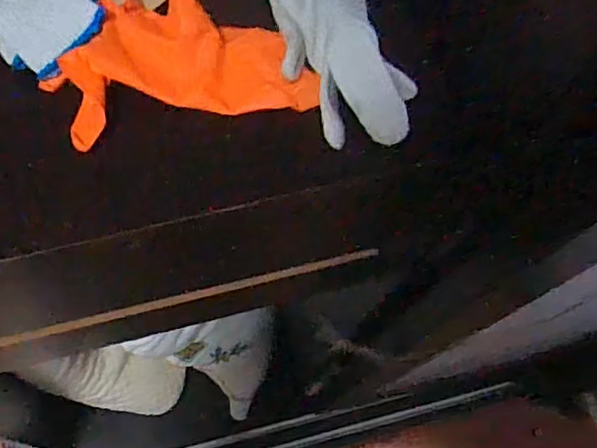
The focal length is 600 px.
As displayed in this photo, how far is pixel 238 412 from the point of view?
3.594 feet

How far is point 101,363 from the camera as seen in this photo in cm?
99.9

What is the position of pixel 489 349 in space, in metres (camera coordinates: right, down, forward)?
(0.208, 0.140, 0.685)

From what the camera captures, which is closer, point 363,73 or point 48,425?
point 363,73

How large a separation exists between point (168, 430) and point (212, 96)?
0.87 metres

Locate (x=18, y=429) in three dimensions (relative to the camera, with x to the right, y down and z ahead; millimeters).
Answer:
(-489, 359, 977)

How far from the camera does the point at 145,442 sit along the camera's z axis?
1.08m

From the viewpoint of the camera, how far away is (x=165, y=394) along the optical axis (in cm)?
108.9

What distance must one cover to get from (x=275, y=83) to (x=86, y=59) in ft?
0.40

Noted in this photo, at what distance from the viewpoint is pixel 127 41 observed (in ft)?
1.25

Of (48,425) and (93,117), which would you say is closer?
(93,117)

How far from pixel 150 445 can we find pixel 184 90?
0.89 metres

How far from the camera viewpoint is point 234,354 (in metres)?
1.05

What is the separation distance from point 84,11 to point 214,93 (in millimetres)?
95

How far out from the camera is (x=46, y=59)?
37.1 centimetres

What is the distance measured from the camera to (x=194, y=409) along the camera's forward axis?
110.2 centimetres

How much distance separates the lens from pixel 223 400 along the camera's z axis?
1.10 metres

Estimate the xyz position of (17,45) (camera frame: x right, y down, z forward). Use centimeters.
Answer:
(-18.0, -11.4, 37.1)

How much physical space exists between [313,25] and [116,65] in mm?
131

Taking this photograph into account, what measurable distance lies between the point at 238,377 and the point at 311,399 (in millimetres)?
137
